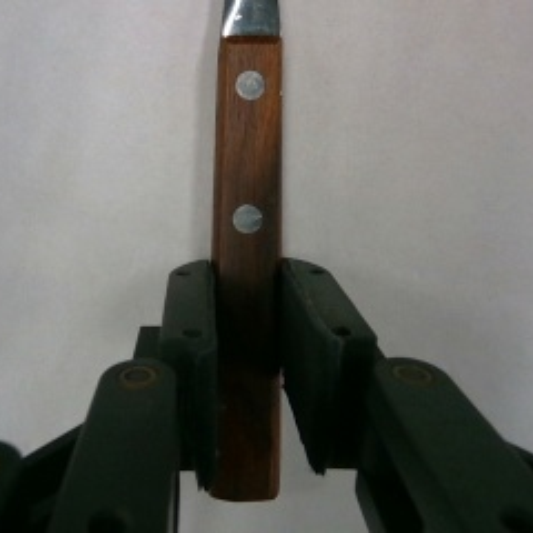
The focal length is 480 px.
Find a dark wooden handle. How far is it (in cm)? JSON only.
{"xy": [247, 180], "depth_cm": 9.0}
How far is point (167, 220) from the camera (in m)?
0.109
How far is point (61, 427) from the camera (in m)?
0.113
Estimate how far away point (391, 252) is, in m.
0.109
